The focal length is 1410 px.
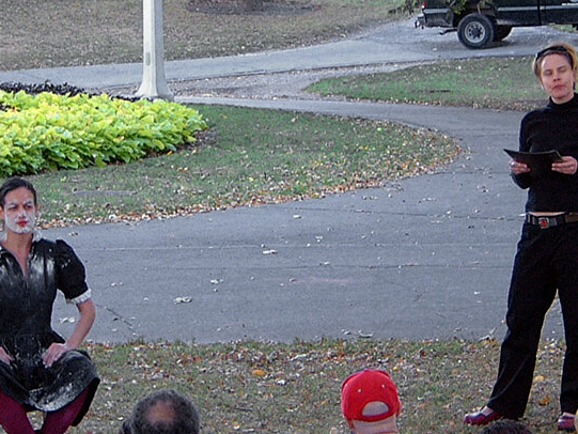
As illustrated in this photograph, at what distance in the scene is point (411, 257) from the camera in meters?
11.6

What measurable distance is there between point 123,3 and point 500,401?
123 ft

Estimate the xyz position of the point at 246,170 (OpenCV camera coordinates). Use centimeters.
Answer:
(-49, -53, 1612)

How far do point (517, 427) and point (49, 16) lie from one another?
38203 mm

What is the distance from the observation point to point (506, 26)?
36688 millimetres

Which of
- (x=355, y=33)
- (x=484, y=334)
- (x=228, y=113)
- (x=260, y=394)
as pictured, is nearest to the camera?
(x=260, y=394)

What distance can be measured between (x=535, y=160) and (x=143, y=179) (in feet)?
29.1

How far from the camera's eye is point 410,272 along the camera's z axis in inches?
436

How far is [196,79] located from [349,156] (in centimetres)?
1418

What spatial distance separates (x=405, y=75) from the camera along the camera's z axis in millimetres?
30342

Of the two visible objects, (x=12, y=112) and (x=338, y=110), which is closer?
(x=12, y=112)

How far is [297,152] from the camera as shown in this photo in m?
17.6

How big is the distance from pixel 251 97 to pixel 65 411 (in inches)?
826

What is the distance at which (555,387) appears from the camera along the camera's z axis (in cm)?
796

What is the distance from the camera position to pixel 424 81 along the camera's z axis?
2888 centimetres

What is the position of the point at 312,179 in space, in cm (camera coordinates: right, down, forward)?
(26, -42, 1564)

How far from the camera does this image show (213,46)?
3822 cm

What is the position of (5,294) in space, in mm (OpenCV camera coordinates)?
(-1298, 354, 6533)

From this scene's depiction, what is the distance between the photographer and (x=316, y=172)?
16.1m

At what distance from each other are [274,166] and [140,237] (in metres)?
4.25

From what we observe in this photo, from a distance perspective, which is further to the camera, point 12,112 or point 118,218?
point 12,112

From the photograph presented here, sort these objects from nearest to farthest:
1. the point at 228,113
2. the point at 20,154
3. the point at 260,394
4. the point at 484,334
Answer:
1. the point at 260,394
2. the point at 484,334
3. the point at 20,154
4. the point at 228,113

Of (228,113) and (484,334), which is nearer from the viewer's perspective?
(484,334)
